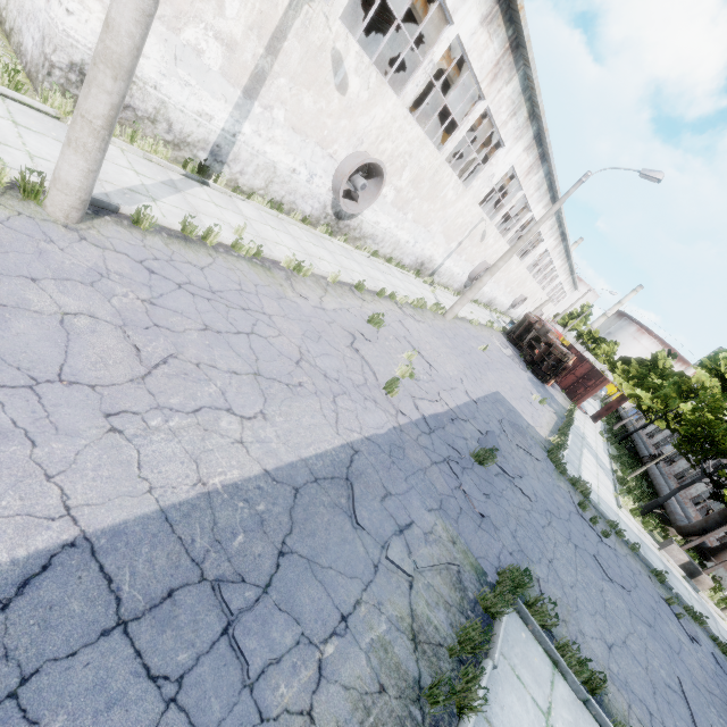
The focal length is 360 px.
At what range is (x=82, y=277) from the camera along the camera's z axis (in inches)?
192

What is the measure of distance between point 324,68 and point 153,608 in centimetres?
1288

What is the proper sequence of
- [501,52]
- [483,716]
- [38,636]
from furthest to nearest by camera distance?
[501,52] → [483,716] → [38,636]

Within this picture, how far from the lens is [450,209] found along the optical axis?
20094mm

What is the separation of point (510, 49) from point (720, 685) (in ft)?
68.7

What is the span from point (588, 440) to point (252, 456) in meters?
23.4

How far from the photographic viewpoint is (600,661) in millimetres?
6277

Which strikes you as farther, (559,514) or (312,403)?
(559,514)

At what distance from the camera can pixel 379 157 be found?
46.6 ft

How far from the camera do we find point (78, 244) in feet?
17.3

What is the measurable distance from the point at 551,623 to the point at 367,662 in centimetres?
381

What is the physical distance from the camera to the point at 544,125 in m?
18.5

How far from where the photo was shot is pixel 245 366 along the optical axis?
228 inches

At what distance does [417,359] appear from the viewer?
1150 centimetres

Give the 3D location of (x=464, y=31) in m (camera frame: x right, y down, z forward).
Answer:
(3.37, -11.15, 12.20)

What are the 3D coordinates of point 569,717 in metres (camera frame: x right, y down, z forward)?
(2.83, 4.86, 4.99)

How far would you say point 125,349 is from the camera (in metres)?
4.50

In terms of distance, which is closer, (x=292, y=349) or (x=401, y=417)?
(x=292, y=349)

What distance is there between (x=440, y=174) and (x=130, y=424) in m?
17.6

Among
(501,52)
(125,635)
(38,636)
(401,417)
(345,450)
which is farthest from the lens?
(501,52)

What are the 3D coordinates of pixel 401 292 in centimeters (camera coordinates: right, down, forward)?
(177, -330, 1689)

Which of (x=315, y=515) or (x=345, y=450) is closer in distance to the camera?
(x=315, y=515)

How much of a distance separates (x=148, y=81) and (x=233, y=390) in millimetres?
8159
